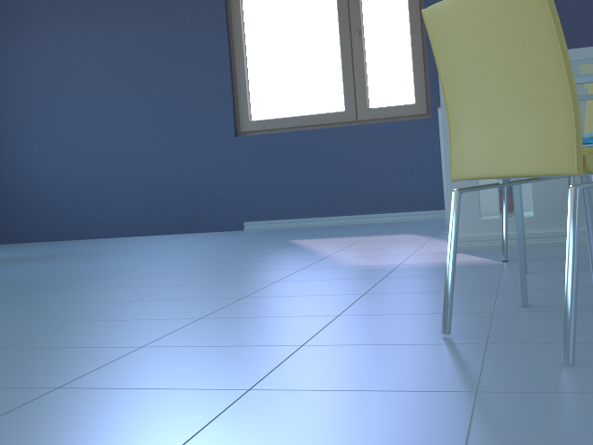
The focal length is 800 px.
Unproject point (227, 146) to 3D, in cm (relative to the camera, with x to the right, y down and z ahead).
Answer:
(-52, -57, 603)

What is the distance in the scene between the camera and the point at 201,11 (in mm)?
6012

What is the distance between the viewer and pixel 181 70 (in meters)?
6.09

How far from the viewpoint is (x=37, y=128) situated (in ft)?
21.2

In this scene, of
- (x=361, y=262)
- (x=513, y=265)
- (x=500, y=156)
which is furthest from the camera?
(x=361, y=262)

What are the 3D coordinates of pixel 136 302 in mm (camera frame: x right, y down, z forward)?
(-525, 261, 2593)

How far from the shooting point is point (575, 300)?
1413mm

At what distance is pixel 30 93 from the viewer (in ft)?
21.2

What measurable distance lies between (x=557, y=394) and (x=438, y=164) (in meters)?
4.45

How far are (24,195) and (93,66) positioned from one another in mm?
1240

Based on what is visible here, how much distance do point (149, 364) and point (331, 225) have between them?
4.23 m

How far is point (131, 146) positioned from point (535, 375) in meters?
5.24

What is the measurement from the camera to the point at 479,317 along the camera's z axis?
192cm

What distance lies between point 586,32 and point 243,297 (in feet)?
12.3

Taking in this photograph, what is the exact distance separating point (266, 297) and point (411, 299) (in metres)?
0.49

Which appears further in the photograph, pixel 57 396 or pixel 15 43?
pixel 15 43

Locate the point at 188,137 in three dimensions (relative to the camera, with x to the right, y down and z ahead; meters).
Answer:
(-0.84, -0.66, 6.11)

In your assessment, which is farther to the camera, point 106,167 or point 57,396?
point 106,167

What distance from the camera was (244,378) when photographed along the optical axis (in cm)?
148

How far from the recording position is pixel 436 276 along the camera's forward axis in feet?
8.84

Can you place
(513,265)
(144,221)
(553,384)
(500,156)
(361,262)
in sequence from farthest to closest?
(144,221) > (361,262) > (513,265) > (500,156) > (553,384)

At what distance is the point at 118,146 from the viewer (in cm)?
629

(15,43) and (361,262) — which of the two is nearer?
(361,262)
